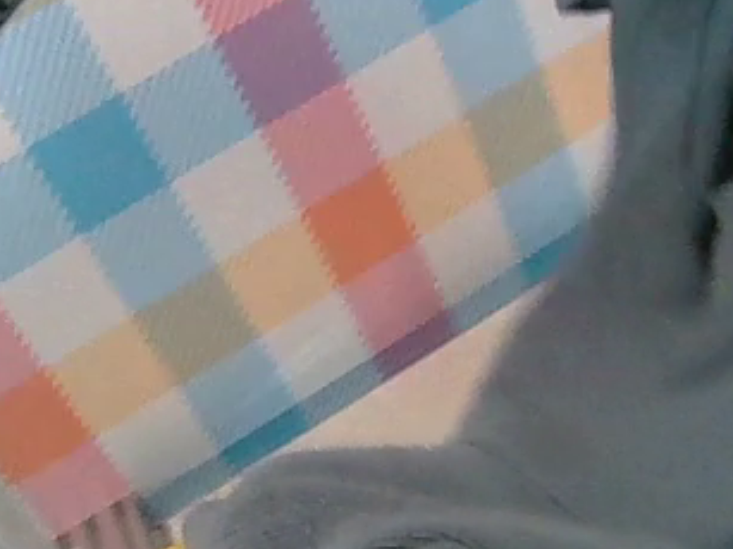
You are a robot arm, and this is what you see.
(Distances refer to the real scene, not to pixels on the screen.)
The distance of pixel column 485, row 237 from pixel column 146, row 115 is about 36 centimetres.
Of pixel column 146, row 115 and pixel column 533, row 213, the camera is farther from pixel column 533, row 213.
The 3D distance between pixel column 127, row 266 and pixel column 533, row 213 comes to 40 centimetres.
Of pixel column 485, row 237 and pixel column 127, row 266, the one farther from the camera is pixel column 485, row 237.
